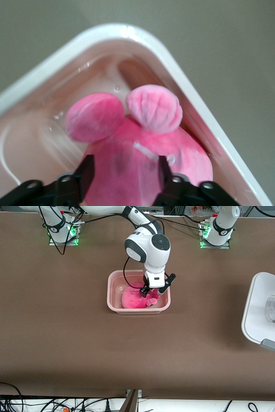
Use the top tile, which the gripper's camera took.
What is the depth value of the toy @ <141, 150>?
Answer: 168 mm.
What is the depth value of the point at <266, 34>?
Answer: 321 mm.
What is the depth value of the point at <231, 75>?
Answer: 321 mm.
